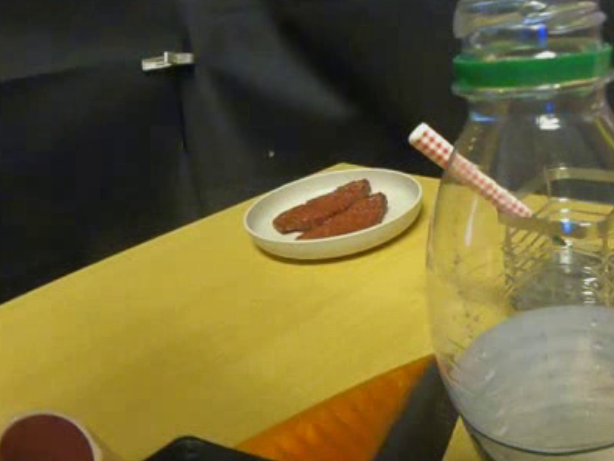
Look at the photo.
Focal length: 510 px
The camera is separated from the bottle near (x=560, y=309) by 9 cm.
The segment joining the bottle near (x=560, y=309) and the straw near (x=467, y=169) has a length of 4 cm.
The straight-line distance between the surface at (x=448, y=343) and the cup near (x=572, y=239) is 4 cm.
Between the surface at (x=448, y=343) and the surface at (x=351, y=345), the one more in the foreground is the surface at (x=448, y=343).
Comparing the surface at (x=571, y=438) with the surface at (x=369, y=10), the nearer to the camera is the surface at (x=571, y=438).
